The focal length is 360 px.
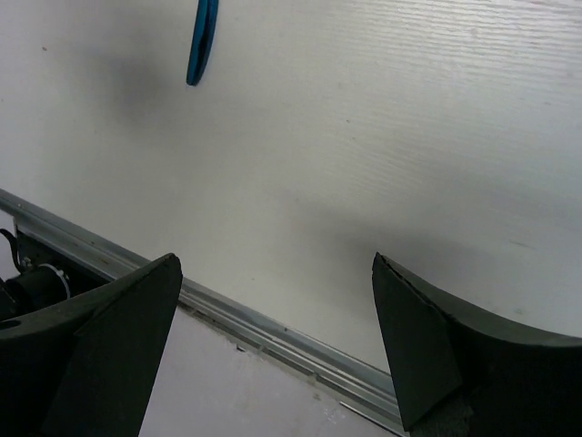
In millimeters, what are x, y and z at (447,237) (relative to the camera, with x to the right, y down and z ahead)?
(117, 10, 266)

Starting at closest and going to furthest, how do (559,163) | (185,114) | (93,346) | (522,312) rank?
(93,346) < (559,163) < (522,312) < (185,114)

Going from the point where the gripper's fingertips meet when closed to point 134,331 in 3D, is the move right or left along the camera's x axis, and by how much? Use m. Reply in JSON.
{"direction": "left", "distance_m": 0.040}

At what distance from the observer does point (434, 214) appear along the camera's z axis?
0.265 m

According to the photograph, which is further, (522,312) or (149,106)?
(149,106)

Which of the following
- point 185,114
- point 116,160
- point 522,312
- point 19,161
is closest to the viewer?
point 522,312

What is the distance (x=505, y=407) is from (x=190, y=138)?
1.088 ft

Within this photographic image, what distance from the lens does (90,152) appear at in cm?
41.2

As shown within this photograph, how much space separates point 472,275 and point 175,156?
0.290 m

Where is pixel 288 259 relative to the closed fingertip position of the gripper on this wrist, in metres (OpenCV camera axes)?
(0.004, 0.017, 0.186)

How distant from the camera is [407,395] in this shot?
0.106m

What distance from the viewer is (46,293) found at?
461 millimetres

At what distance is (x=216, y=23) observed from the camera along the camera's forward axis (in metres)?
0.295

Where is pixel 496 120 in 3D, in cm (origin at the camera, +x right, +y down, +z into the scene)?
(13.4, -6.7, 23.0)

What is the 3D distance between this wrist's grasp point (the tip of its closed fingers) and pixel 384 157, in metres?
0.157

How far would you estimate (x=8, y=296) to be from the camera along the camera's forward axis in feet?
1.372

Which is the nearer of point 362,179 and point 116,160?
point 362,179

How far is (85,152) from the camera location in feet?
1.365

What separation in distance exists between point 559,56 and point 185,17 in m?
0.282

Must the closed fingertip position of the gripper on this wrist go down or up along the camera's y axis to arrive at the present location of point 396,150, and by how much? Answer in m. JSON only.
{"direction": "up", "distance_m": 0.071}

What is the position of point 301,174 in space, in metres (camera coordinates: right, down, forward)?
(0.009, -0.042, 0.303)

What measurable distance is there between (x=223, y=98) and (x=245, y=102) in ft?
0.077

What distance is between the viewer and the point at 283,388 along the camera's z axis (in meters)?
0.385

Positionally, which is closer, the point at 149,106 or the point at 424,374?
the point at 424,374

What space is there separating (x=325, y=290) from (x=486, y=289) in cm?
13.2

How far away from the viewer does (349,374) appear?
34.9 centimetres

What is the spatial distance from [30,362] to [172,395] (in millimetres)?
489
